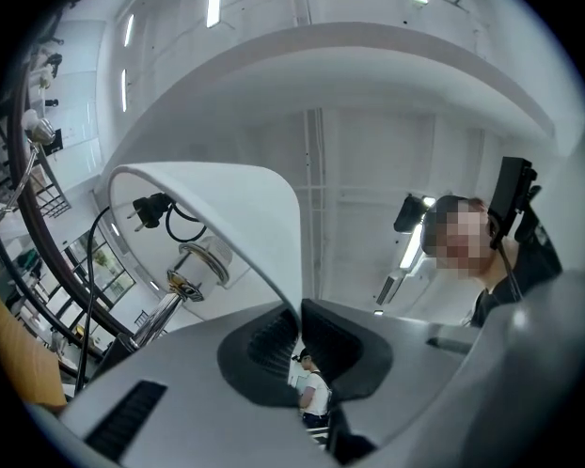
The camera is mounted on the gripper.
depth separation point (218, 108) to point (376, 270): 1.02 metres
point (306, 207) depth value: 2.40 metres
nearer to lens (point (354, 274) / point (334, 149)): point (334, 149)
